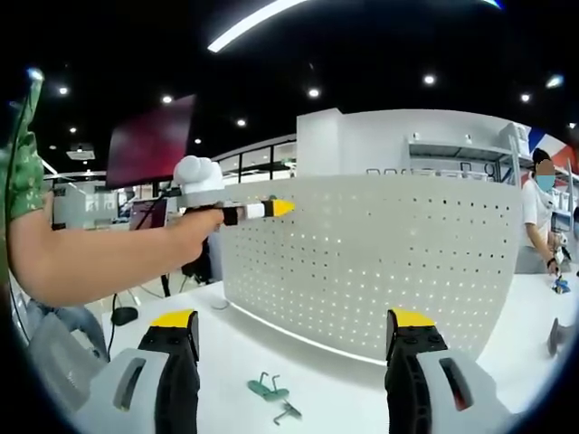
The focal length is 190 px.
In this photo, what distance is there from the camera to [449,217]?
22.0 centimetres

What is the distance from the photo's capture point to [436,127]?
1.88 meters

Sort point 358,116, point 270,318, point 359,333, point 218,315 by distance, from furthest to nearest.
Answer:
point 358,116 > point 218,315 > point 270,318 > point 359,333

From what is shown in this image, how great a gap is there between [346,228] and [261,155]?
172.95 inches

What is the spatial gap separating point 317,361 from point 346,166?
279.2 centimetres

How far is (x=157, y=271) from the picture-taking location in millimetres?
190

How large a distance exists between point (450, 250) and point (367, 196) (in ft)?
0.55

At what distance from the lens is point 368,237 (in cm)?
30.2

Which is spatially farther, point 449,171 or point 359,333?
point 449,171

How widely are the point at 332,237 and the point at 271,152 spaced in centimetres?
418.7

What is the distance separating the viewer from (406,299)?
0.27 m

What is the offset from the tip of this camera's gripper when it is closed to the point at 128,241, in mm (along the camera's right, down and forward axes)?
(-203, -34, 33)

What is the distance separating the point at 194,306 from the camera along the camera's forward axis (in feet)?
1.67

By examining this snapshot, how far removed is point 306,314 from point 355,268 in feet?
0.53

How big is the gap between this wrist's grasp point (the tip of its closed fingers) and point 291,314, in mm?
325

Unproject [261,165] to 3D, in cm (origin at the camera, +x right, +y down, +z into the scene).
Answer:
(-74.8, -137.4, 435.3)

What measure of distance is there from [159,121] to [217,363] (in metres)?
0.88

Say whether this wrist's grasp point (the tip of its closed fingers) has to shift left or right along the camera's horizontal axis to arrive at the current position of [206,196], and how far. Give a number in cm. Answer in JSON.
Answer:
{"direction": "left", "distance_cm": 13.2}

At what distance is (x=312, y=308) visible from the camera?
0.38m

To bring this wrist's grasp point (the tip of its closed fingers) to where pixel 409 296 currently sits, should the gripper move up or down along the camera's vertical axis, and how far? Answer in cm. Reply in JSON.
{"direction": "down", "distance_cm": 6.7}

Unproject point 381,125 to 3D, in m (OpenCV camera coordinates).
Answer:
(1.325, -1.475, 2.363)

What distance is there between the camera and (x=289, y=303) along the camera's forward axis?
1.355 ft

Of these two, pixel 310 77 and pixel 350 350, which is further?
pixel 310 77

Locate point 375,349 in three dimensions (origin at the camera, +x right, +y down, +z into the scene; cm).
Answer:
(16.7, 25.3, 29.7)

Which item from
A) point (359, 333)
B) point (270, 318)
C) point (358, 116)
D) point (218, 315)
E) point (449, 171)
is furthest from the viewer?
point (358, 116)

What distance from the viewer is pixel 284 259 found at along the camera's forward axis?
1.340 feet

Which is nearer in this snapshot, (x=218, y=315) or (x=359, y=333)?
(x=359, y=333)
